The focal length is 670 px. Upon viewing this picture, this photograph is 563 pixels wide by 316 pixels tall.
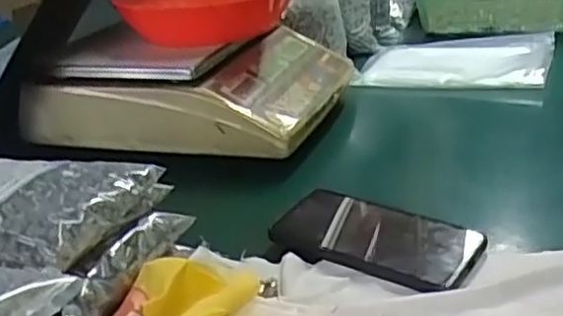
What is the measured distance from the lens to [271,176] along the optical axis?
0.72m

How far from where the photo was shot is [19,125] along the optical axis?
2.508 ft

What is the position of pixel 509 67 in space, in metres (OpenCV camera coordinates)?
(0.289, -0.115, 0.839)

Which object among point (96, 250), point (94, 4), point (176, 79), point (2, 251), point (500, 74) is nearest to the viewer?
point (2, 251)

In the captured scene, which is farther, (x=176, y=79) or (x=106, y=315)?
(x=176, y=79)

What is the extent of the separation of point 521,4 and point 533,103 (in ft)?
0.84

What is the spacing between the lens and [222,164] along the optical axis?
719 mm

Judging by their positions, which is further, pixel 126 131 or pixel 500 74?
pixel 500 74

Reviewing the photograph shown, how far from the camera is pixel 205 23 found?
29.93 inches

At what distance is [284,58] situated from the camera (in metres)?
0.81

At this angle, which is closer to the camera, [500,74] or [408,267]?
[408,267]

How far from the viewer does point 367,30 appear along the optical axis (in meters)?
1.04

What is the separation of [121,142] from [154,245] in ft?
0.88

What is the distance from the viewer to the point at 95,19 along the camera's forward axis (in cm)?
112.8

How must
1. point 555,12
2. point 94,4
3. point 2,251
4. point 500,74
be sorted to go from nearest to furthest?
point 2,251 → point 500,74 → point 555,12 → point 94,4

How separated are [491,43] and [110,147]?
56.1 cm

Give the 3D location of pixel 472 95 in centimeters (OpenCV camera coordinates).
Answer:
(24.4, -7.9, 84.3)

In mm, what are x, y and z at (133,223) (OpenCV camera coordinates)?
(-108, 48, 494)

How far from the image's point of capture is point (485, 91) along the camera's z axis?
838 millimetres

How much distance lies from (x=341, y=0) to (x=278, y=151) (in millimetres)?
402

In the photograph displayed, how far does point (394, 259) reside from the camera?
49.2 cm

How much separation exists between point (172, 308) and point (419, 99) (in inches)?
20.48

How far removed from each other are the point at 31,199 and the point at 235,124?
0.26 m
